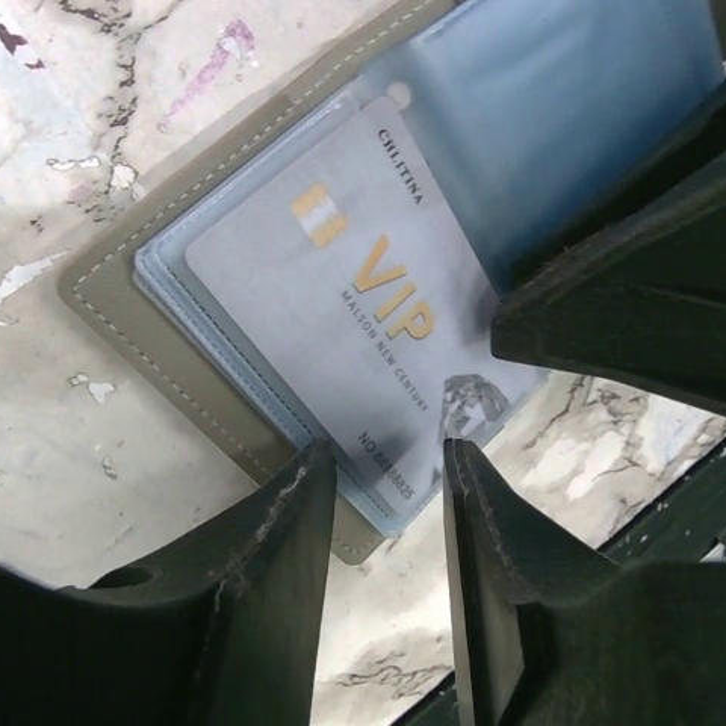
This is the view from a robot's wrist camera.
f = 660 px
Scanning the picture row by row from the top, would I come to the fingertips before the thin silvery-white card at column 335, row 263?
no
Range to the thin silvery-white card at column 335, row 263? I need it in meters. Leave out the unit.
0.139
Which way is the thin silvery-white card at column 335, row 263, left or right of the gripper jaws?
left
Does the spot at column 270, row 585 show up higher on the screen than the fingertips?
no
